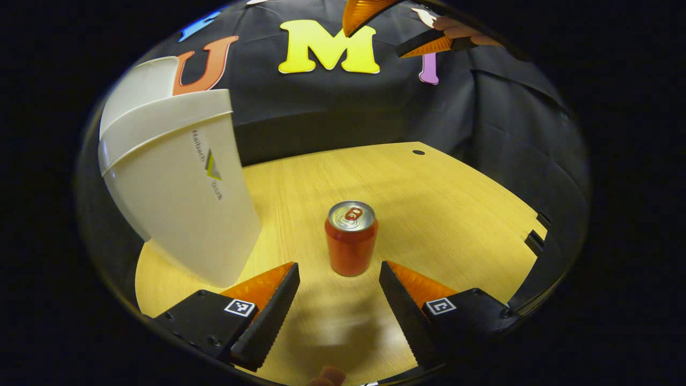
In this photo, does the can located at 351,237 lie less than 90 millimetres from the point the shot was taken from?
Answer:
No.
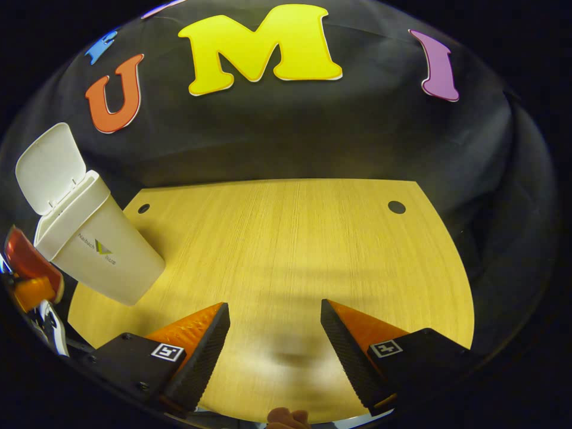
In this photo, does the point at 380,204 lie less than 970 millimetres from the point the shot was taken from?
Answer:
Yes.
